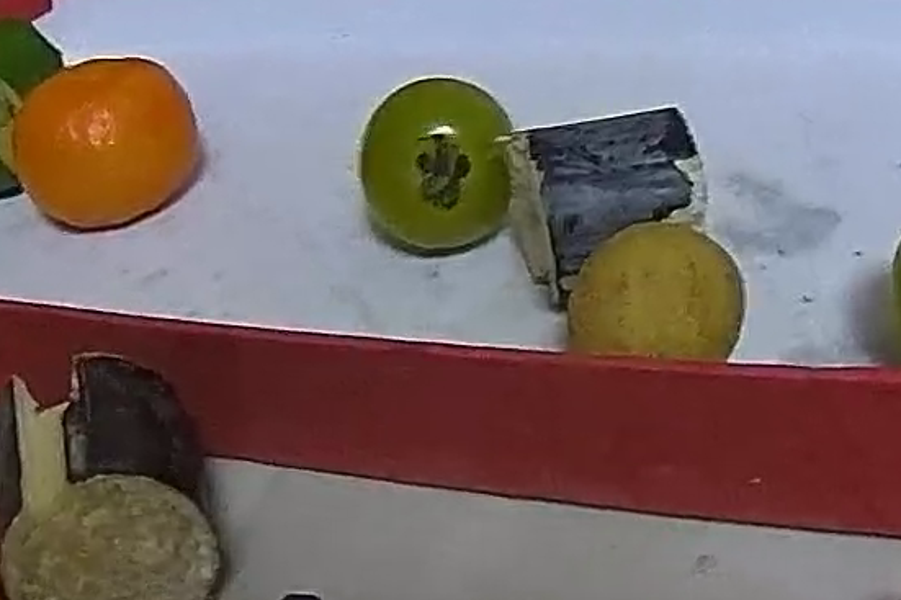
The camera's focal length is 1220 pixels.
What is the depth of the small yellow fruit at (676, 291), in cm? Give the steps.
Actual size ≈ 2.8 cm
Endpoints: (574, 285), (742, 295)
Apparent size = √((742 − 574)² + (295 − 285)²) = 168 px
Distance from the camera = focal length × actual size ÷ apparent size = 1220 × 2.8 ÷ 168 = 20.3 cm
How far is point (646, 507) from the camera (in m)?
0.187
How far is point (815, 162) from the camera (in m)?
0.273
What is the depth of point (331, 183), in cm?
28.2
